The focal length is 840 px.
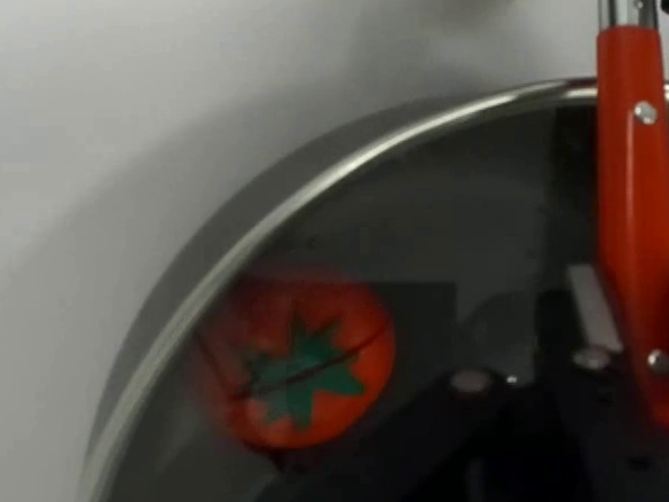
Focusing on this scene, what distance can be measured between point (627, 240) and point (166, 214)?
0.526 feet

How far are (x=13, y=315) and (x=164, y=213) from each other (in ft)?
0.171

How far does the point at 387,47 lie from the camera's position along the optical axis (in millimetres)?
283

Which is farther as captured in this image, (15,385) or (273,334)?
(15,385)

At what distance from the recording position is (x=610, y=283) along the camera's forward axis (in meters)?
0.153

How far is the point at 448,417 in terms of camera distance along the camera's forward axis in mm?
112

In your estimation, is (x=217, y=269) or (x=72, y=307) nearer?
(x=217, y=269)

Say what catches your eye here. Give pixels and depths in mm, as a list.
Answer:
- metal spoon (635,157): 165 mm

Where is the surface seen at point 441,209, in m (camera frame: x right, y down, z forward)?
(0.029, -0.011, 0.227)

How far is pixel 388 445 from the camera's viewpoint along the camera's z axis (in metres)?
0.107

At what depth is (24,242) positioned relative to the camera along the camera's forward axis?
0.271 metres

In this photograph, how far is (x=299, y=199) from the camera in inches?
7.01

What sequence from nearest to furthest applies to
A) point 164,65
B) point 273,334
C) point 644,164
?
point 644,164 → point 273,334 → point 164,65

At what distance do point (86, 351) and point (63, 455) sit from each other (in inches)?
1.32

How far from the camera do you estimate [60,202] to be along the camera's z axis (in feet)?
0.890

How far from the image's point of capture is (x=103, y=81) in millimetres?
269

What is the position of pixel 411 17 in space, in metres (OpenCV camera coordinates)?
(0.026, -0.079, 0.283)

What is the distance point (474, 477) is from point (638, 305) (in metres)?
0.062
